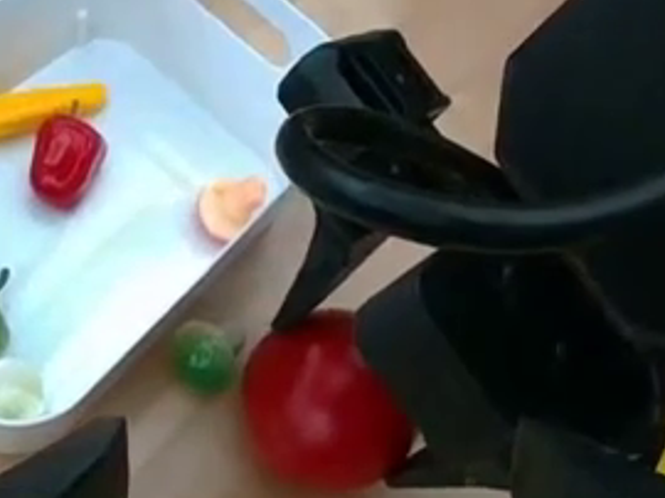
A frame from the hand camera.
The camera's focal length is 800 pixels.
Operator: Can I get the width of the green pepper at (208,346)? Spell it out.
Robot: twenty-five millimetres
Operator: Let me know the depth of the green pepper at (208,346). Spell it out.
Robot: three hundred fifteen millimetres
